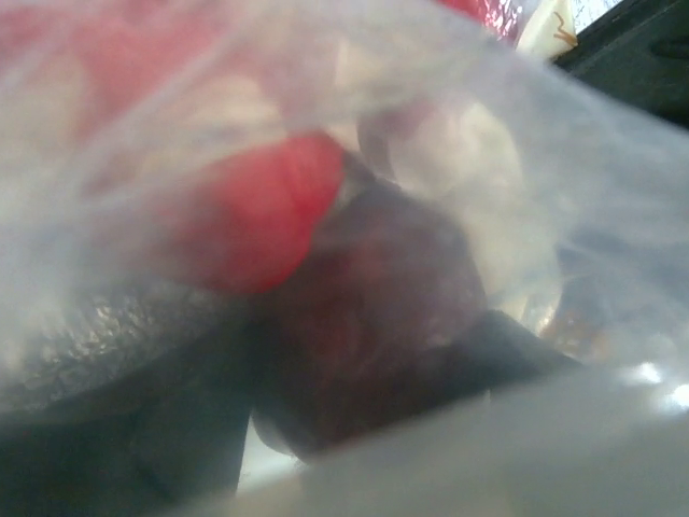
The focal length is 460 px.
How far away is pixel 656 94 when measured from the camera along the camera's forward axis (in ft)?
0.405

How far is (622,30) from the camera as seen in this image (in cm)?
11.5

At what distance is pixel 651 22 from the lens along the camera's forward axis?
0.366 feet

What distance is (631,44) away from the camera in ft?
0.382

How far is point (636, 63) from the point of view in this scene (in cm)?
11.9
